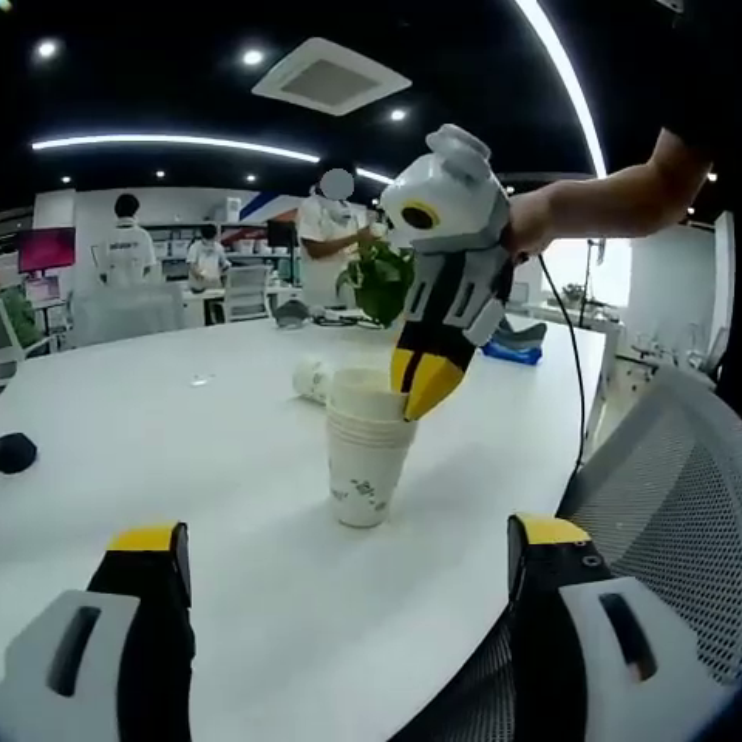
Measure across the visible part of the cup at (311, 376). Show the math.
Real size: about 6.6 cm
Endpoints: (306, 398), (316, 358)
Apparent size = sqrt((316 - 306)^2 + (398 - 358)^2) = 41 px
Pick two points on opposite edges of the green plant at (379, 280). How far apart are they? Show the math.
Real size: about 19.5 cm
Endpoints: (361, 307), (399, 253)
Apparent size = sqrt((399 - 361)^2 + (307 - 253)^2) = 66 px
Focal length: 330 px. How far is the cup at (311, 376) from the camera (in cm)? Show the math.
Distance = focal length * real size / apparent size = 330 * 6.6 / 41 = 53.1 cm
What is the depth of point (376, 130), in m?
3.377
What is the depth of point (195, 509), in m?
0.263
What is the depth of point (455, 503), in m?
0.288
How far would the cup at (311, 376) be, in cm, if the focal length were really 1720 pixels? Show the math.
Distance = focal length * real size / apparent size = 1720 * 6.6 / 41 = 276.9 cm
